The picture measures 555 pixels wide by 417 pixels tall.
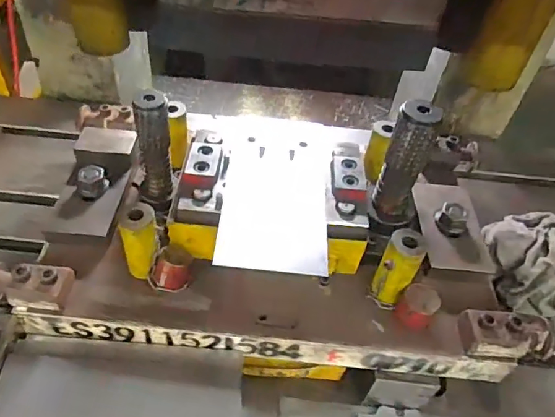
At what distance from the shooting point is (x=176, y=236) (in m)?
0.579

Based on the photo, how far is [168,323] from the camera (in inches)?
21.57

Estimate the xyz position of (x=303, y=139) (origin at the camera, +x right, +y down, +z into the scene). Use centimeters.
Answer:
(3.5, -9.6, 65.1)

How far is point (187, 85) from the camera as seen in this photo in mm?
1536

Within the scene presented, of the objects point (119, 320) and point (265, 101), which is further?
point (265, 101)

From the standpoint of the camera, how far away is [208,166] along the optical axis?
0.568 meters

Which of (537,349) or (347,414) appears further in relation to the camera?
(347,414)

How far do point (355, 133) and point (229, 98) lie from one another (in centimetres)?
86.0

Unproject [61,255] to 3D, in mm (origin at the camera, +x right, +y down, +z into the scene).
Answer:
(-271, 59, 572)

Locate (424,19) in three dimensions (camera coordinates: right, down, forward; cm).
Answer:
(11.5, -14.9, 37.2)

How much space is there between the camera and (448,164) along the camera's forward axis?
2.479 ft

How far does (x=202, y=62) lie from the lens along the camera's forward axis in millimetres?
1947

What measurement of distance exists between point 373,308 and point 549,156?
27.31 inches

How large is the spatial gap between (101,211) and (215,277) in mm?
180

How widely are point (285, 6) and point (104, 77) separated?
71.2 centimetres

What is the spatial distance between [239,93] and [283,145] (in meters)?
0.910

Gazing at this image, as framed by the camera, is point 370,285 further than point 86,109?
No

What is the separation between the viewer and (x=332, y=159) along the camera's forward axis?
0.610 m

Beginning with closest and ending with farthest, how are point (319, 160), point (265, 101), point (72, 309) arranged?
point (72, 309), point (319, 160), point (265, 101)

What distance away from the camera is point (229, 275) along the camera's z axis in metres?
0.556

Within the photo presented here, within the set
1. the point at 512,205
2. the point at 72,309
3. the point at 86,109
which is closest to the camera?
the point at 72,309

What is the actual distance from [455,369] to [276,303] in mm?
220

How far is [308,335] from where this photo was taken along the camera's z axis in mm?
556
